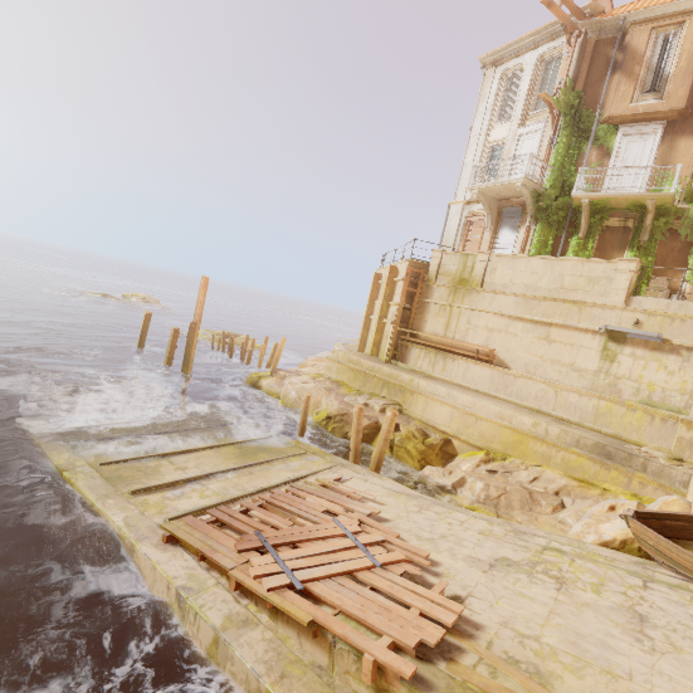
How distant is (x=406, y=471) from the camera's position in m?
14.6

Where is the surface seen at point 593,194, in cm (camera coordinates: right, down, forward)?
(1041, -642, 1726)

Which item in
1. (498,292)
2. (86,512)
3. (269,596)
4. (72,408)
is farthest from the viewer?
(498,292)

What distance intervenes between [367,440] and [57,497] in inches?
396

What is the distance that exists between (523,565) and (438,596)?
2.49m

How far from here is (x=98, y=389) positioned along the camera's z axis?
1678 cm

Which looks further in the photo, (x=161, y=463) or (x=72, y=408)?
(x=72, y=408)

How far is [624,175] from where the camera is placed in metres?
18.2

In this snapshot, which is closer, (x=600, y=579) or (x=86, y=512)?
(x=600, y=579)

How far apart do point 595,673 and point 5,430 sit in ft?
51.8

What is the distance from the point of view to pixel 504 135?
892 inches

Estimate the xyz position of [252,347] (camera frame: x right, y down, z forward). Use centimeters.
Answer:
(-643, 11, 2725)

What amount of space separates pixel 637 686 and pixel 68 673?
7.47m

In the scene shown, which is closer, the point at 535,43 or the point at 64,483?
the point at 64,483

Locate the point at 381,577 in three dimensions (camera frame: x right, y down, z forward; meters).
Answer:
(0.56, 3.70, 6.41)

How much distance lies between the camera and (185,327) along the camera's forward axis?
44239 mm

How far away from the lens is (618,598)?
673 cm

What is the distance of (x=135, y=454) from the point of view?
10.9 meters

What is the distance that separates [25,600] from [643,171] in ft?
80.3

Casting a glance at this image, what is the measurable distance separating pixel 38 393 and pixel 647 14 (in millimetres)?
30102

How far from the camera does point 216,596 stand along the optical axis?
6127 millimetres

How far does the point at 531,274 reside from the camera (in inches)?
617

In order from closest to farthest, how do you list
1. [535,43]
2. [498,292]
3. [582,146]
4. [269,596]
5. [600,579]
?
[269,596], [600,579], [498,292], [582,146], [535,43]
